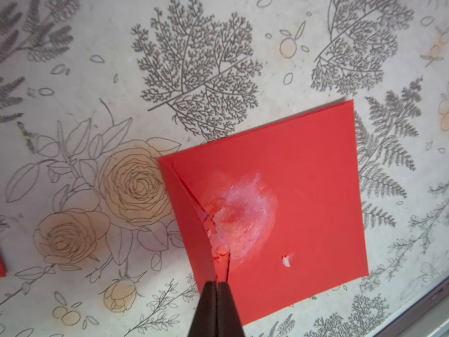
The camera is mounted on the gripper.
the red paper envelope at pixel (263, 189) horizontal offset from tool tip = Right: 23 mm.
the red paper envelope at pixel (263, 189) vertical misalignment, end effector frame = Up: 22 mm.
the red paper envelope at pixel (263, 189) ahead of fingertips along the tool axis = 40 mm.
